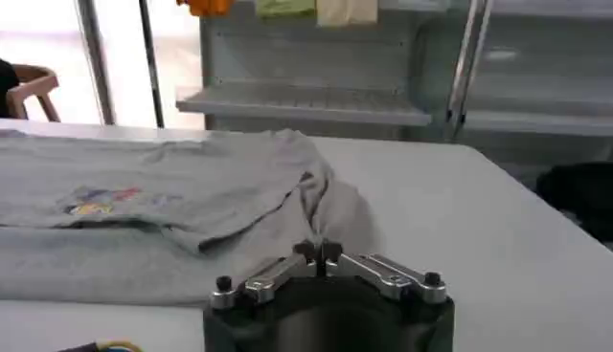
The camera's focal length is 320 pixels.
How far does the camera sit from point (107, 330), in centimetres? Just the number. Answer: 20.1
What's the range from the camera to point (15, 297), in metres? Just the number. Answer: 0.227
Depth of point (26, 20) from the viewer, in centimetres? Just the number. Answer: 166.1
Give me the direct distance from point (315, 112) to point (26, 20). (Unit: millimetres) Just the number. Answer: 1722
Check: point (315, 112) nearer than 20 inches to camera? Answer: nope
